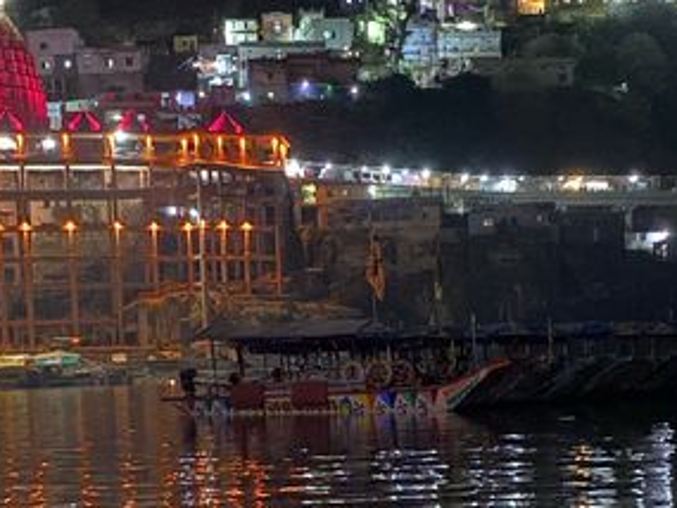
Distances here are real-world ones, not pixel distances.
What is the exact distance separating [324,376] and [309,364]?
436 centimetres

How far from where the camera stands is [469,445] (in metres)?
53.9

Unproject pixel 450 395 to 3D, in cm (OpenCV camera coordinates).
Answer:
(377, 477, 6847)

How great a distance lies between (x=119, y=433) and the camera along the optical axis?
63.0 m

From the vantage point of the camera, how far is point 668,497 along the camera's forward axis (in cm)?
3871

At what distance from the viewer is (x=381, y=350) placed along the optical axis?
242 feet

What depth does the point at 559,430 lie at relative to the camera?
58813mm

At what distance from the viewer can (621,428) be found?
59131 millimetres

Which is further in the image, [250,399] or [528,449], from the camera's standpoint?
[250,399]

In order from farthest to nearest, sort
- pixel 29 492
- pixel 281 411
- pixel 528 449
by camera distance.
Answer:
1. pixel 281 411
2. pixel 528 449
3. pixel 29 492

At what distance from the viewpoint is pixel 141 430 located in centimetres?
6388

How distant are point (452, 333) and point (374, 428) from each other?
13.7 meters

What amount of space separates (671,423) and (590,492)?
2129 centimetres

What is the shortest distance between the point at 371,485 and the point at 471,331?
3270 centimetres

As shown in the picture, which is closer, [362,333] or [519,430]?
[519,430]

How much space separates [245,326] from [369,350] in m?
7.77

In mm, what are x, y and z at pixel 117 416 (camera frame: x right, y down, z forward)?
(-7790, 5734, 71731)

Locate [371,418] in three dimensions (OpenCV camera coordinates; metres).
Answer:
(1.10, 5.44, 66.97)

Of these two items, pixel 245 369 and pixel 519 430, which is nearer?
pixel 519 430

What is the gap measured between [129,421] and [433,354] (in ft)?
43.6

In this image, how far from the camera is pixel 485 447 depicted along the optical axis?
52.8m

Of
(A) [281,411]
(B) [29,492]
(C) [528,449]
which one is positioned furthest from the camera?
(A) [281,411]

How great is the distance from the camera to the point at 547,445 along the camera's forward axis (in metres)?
53.1
